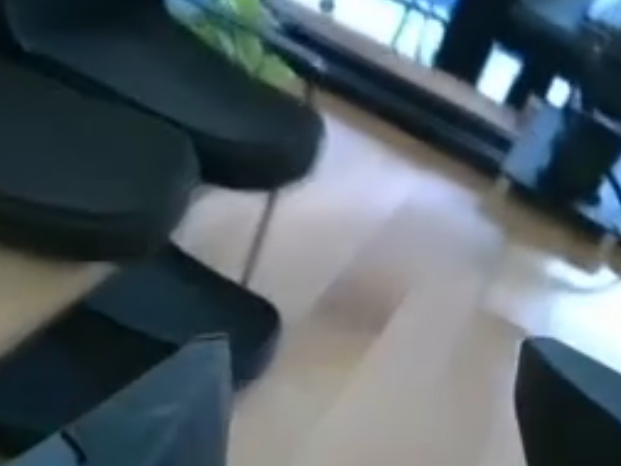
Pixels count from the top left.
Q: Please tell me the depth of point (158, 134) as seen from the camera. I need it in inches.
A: The depth is 12.8 inches.
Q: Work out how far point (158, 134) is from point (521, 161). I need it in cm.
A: Just about 51.5 centimeters.
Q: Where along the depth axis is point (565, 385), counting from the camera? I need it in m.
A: Point (565, 385) sits about 0.089 meters away.
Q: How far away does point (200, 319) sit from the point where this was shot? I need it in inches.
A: Looks like 18.4 inches.
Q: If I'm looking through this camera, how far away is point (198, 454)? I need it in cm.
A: Point (198, 454) sits about 8.0 centimeters away.
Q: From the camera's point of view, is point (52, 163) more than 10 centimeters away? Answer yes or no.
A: yes
